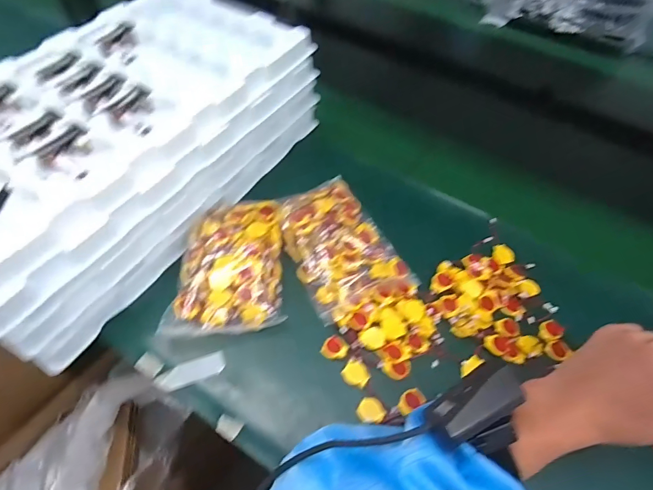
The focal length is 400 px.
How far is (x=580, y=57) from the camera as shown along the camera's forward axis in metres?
0.833

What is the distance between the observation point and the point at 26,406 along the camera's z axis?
704 millimetres

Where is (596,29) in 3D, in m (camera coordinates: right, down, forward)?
(0.549, -0.436, 0.810)

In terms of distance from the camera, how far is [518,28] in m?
0.860

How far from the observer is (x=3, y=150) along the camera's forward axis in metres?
0.368

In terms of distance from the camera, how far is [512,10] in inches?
33.74

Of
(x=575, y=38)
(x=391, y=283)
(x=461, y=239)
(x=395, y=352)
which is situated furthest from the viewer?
(x=575, y=38)

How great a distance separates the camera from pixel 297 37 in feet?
1.568

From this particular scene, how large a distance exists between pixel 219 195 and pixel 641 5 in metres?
0.885

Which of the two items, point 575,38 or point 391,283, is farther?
point 575,38

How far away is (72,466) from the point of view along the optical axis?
667mm

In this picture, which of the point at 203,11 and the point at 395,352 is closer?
the point at 395,352

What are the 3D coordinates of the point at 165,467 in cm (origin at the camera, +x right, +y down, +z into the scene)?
(-26.9, 37.2, 66.0)

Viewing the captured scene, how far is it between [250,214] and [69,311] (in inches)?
7.57

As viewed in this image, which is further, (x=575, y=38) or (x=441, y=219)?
(x=575, y=38)

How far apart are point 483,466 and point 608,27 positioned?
917 mm

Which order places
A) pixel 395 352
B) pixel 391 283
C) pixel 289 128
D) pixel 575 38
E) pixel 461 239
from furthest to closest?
pixel 575 38
pixel 289 128
pixel 461 239
pixel 391 283
pixel 395 352

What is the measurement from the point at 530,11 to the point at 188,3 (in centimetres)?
70.1

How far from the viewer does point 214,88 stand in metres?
0.428

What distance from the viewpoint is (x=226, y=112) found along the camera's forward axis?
1.390ft

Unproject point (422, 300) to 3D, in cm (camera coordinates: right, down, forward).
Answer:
(10.1, 5.9, 41.3)

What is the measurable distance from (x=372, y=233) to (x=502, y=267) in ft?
0.493

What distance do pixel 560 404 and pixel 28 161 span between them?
49.4 cm
